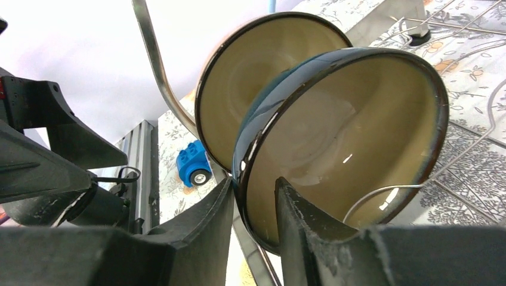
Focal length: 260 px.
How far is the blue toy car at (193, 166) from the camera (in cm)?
37.0
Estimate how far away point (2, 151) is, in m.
0.18
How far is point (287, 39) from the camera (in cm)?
17.8
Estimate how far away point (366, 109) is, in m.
0.16
